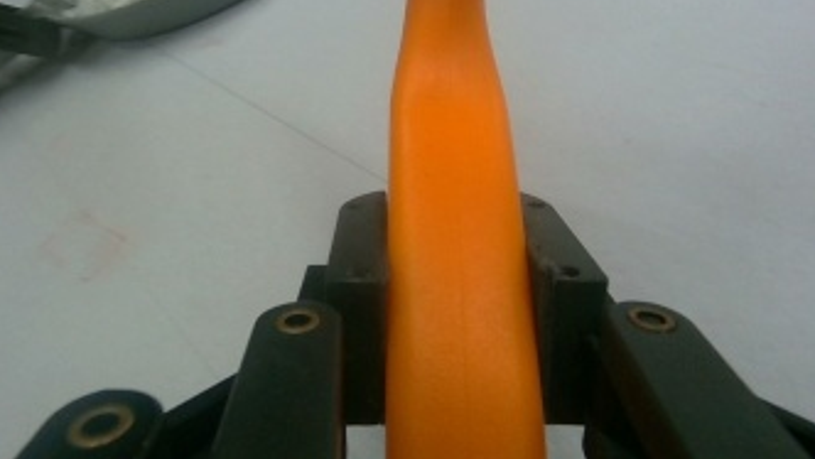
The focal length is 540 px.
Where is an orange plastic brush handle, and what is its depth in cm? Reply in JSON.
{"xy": [465, 408], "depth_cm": 7.3}
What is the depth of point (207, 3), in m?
0.331
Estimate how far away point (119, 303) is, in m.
0.209
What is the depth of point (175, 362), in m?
0.185
